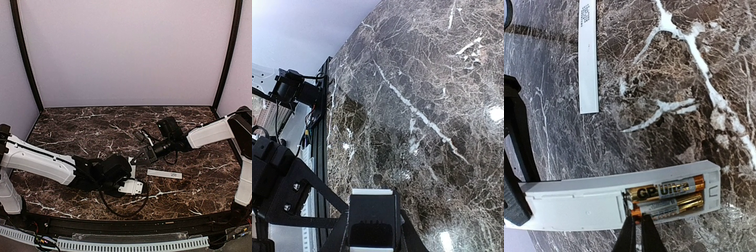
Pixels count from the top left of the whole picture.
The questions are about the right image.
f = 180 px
For the TCP to aim directly at the remote control at column 576, row 202, the required in-plane correction is 35 mm to the left and 11 mm up.
From where the picture was taken, the remote control at column 576, row 202 is about 92 mm away.
Measured left/right from the fingertips, the cover strip at column 588, row 58 sits 52 mm to the left.
Counting only the direction the gripper points, the cover strip at column 588, row 58 is ahead of the jaw tips by 124 mm.
Seen from the wrist camera, the cover strip at column 588, row 58 sits off the gripper axis vertically, at 82 mm up.
